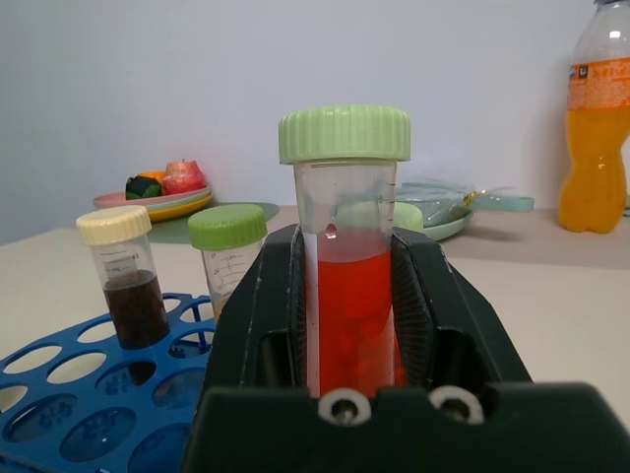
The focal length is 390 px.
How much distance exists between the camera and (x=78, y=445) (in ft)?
0.474

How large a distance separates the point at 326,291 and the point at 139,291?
0.440 feet

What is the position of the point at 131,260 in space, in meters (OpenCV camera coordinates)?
(-0.086, 0.012, 0.186)

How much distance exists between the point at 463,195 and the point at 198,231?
345mm

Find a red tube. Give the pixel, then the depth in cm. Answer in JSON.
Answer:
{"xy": [346, 296], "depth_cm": 9.2}

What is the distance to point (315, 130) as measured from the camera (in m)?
0.081

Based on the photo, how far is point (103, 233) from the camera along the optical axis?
0.175 meters

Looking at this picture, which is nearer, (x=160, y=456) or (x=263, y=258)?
(x=263, y=258)

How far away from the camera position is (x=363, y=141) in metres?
0.080

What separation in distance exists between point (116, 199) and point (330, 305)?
2.337 feet

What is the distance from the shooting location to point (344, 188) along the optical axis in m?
0.085

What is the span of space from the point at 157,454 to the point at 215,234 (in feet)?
0.265

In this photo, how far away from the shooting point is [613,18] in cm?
36.7

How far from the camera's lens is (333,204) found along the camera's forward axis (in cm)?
8.7

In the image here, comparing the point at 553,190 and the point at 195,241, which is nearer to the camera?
the point at 195,241

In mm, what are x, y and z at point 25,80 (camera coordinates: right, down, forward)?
(-610, -333, 822)

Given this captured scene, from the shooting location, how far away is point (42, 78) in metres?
0.803
